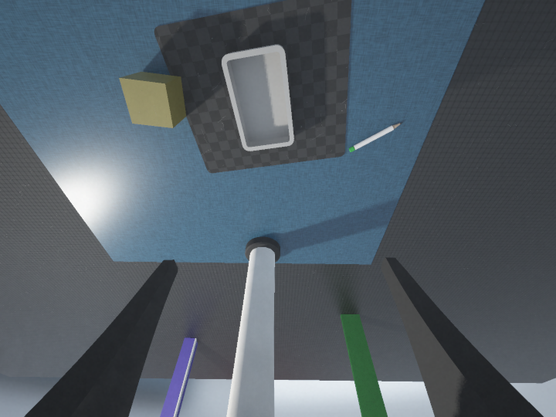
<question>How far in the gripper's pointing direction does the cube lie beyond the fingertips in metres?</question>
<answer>0.256 m</answer>
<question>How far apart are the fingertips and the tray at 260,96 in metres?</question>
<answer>0.311 m</answer>
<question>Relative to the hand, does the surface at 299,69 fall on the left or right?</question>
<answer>Right</answer>
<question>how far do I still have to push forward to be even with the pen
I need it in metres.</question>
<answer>0.306 m</answer>
